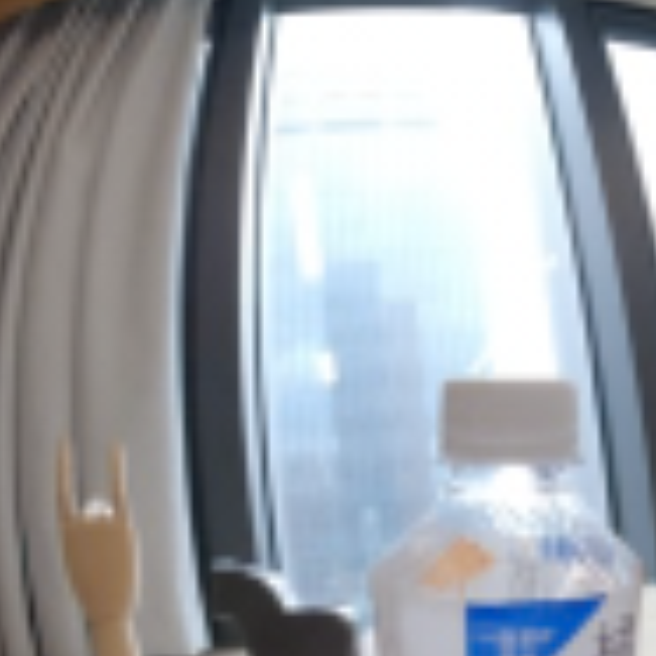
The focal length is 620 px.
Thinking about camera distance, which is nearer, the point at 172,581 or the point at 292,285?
the point at 172,581

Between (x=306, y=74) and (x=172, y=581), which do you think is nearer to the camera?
(x=172, y=581)

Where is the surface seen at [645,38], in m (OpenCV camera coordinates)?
(0.745, -0.815, 1.343)

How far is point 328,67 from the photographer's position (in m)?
1.355

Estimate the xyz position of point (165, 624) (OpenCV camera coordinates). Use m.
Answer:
(-0.238, 0.373, 0.744)

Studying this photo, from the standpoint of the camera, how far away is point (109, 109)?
3.400ft

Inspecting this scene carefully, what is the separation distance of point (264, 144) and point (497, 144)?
0.503 meters

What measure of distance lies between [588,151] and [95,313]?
3.198ft

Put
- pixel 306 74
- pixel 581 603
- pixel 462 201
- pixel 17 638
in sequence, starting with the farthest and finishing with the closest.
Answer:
pixel 306 74
pixel 462 201
pixel 17 638
pixel 581 603

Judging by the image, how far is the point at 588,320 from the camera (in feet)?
3.875

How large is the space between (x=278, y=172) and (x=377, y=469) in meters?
0.635

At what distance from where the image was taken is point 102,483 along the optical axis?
0.795 metres

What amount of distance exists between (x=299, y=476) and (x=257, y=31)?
3.131 ft

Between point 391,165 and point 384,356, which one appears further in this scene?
point 391,165

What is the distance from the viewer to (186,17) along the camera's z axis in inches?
45.28

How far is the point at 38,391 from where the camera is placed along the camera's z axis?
0.813 meters

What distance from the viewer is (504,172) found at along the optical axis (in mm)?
1291

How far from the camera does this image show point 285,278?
1.194 metres

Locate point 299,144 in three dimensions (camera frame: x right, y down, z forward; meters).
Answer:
(-0.077, -0.394, 1.287)

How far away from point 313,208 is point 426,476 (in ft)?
1.885

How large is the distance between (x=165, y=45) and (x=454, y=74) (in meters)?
0.668

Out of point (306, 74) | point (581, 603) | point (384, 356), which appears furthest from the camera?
point (306, 74)

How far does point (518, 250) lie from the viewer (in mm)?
1238
